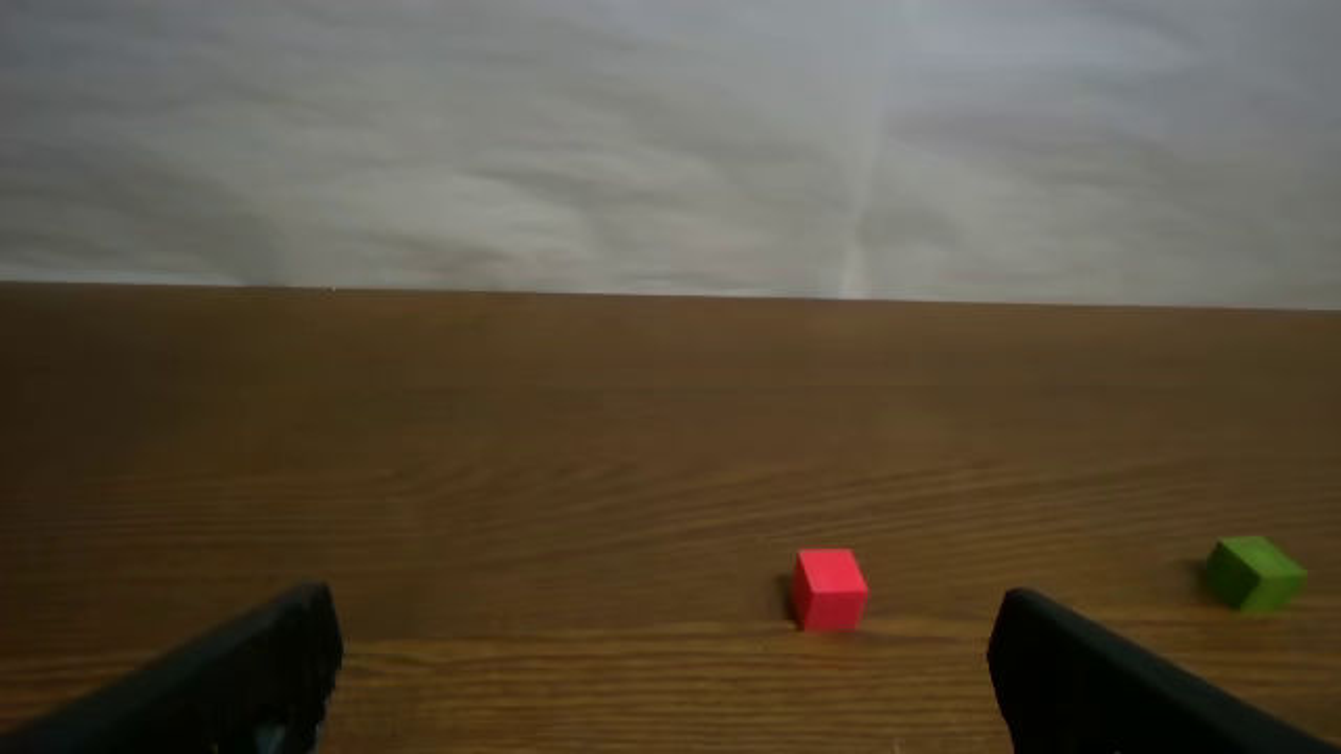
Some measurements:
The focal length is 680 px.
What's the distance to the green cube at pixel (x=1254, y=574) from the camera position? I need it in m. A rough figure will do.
The green cube at pixel (x=1254, y=574) sits about 0.33 m away.
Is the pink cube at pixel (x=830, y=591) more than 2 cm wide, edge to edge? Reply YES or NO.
YES.
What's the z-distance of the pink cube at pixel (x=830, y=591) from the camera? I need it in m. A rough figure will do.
Approximately 0.31 m.
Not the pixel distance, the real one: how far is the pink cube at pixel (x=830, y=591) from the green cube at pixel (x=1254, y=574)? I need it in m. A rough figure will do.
Close to 0.22 m.
